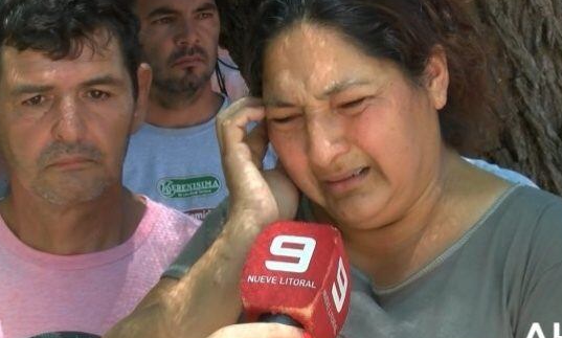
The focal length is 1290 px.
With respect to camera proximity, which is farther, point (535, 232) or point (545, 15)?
point (545, 15)

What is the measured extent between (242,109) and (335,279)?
23.7 inches

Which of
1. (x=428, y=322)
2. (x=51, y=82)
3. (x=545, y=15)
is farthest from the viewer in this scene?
(x=545, y=15)

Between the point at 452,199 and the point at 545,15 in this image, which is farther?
the point at 545,15

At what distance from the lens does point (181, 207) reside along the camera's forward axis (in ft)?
11.2

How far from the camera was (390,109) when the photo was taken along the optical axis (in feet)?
7.16

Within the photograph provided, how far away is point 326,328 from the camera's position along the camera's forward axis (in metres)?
1.87

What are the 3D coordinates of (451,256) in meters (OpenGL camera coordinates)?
(0.28, -0.14, -2.12)

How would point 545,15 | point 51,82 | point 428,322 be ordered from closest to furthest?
point 428,322, point 51,82, point 545,15

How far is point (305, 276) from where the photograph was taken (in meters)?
1.87

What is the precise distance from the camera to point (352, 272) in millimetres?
2213

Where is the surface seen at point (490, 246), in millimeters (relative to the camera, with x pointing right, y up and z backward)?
(340, -126, -2090)

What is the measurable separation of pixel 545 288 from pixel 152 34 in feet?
7.02

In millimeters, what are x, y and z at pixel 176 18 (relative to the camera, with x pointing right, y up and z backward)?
(-313, 451, -3873)

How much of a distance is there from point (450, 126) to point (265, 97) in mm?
354

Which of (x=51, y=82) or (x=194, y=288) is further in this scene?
(x=51, y=82)

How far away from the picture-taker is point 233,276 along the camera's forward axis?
7.27ft

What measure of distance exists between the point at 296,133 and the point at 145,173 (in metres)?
1.37

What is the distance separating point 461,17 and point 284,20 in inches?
14.1

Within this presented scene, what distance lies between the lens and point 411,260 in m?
2.19

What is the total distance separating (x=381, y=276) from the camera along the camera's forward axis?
221 cm

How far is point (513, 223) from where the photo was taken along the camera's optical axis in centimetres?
210

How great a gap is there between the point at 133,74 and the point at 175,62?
917mm
